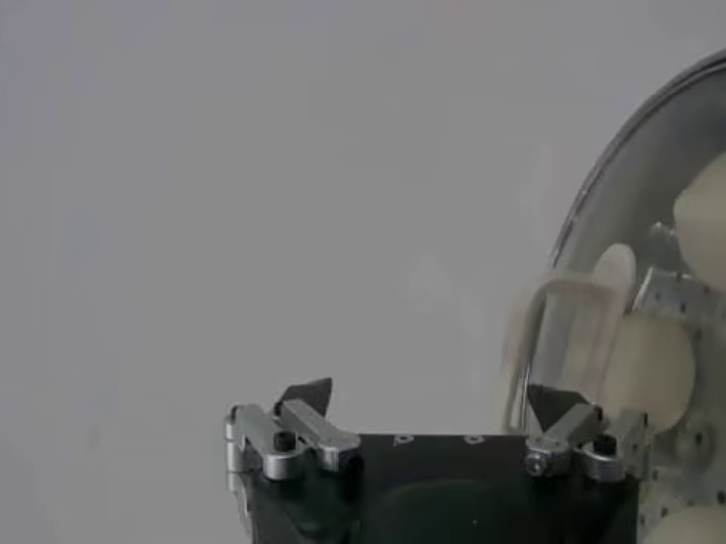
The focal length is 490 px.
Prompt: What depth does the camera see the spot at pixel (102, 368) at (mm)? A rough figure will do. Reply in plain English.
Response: From the viewpoint of this photo, the spot at pixel (102, 368) is 534 mm away.

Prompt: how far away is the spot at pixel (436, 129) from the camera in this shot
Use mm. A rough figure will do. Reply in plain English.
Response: From where the picture was taken, the spot at pixel (436, 129) is about 492 mm away.

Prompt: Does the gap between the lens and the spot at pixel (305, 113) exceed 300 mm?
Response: Yes

